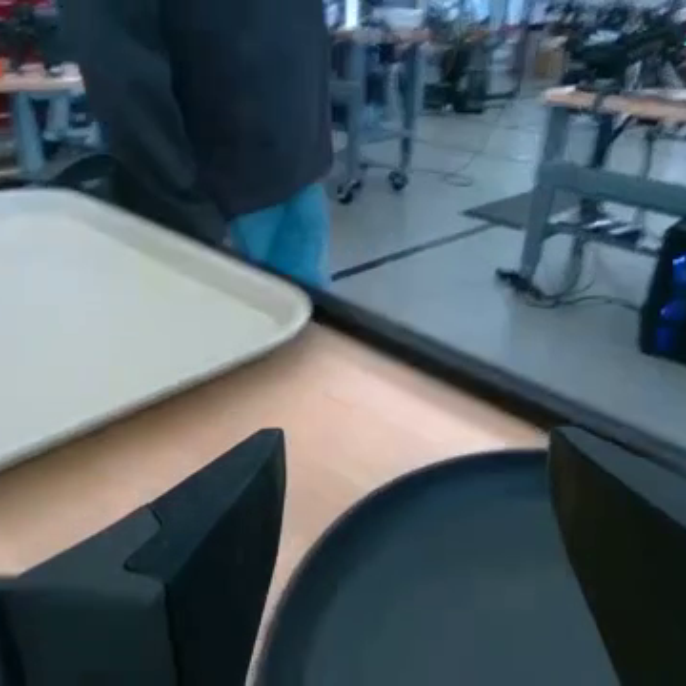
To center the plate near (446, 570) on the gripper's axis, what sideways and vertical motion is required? right 2.6 cm, down 11.5 cm
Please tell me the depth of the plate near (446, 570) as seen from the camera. 24.6 cm
